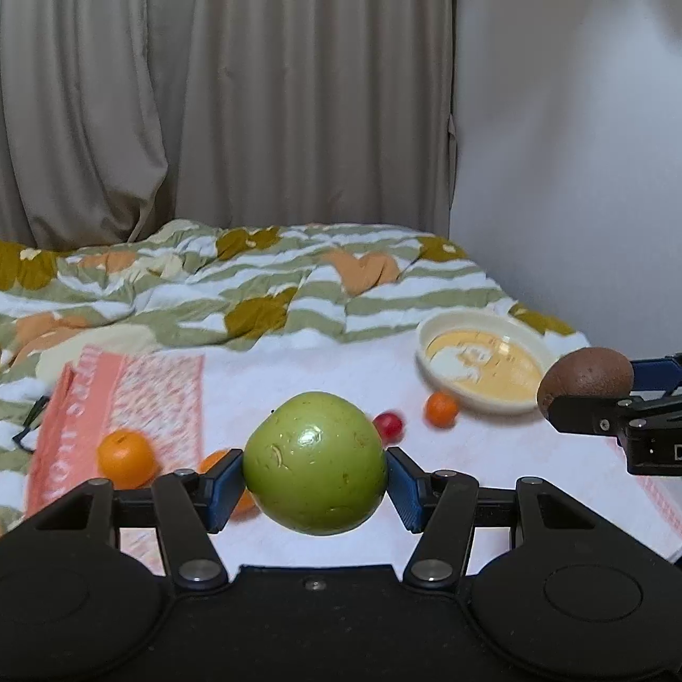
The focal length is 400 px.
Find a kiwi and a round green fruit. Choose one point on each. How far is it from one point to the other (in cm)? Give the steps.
Kiwi: pixel (603, 372), depth ≈ 16.4 cm
Round green fruit: pixel (315, 470), depth ≈ 12.2 cm
Offset across the image ≈ 15.1 cm
Depth offset = 16.4 - 12.2 = 4.2 cm
Total distance = √(offset across the image² + depth offset²) = √(15.1² + 4.2²) = 15.7 cm
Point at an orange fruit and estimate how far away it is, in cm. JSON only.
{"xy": [125, 453], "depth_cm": 31.7}
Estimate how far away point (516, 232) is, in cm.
111.0
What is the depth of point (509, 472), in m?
0.354
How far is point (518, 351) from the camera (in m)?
0.504
